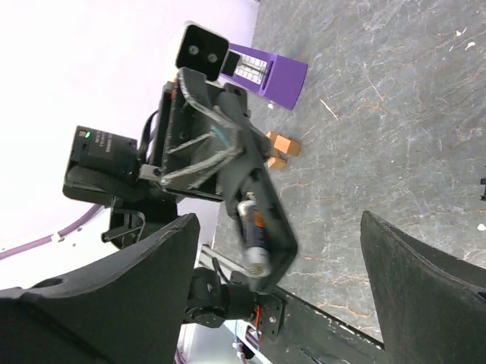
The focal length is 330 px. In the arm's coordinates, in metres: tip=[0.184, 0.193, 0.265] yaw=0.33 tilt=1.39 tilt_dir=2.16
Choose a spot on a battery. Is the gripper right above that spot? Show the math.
Battery: pixel (255, 235)
Where the gripper would land: (284, 221)
Offset right in the picture ≈ -0.011 m
Offset up in the picture ≈ -0.006 m
Picture right, in the arm's axes = (cos(yaw), sin(yaw)) = (cos(0.33), sin(0.33)) = (0.946, 0.324)
Picture up, in the arm's axes = (-sin(yaw), cos(yaw)) = (-0.324, 0.946)
Move = offset right * picture right + offset up * picture up = -0.011 * (0.946, 0.324) + (-0.006) * (-0.324, 0.946) = (-0.008, -0.009) m
Target = tip + move = (0.184, 0.193) + (-0.008, -0.009) = (0.176, 0.184) m
Distance to move = sqrt((-0.008)^2 + (-0.009)^2) = 0.012 m
Lined up (within 0.02 m)? 0.012 < 0.02, so yes
